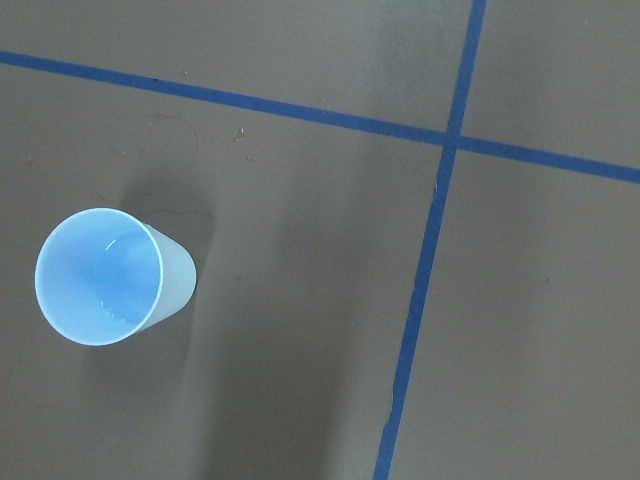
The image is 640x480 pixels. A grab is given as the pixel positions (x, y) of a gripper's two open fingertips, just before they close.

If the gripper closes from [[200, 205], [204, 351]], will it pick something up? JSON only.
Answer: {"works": false, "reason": "slips"}

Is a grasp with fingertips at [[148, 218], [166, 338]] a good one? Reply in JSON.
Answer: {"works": true}

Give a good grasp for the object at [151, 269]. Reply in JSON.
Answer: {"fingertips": [[156, 339], [160, 215]]}

